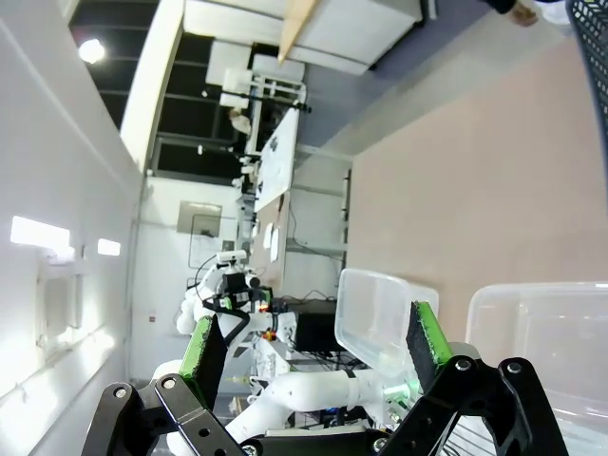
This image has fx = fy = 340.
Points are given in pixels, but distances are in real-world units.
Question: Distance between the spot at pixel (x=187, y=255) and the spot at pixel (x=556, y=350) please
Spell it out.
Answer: Four hundred forty-one centimetres

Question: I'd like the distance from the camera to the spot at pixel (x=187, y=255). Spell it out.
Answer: Four hundred thirty-seven centimetres

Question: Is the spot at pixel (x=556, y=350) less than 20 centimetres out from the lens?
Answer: No

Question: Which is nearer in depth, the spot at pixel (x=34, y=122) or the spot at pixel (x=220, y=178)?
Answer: The spot at pixel (x=34, y=122)

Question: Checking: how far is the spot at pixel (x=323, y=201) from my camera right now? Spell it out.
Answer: Two hundred ninety-two centimetres

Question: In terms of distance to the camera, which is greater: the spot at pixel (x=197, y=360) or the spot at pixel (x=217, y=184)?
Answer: The spot at pixel (x=217, y=184)

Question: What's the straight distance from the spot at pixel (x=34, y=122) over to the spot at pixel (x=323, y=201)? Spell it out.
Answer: Two hundred twenty-nine centimetres

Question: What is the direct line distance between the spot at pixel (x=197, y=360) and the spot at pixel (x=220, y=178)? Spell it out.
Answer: Four hundred fifty-eight centimetres

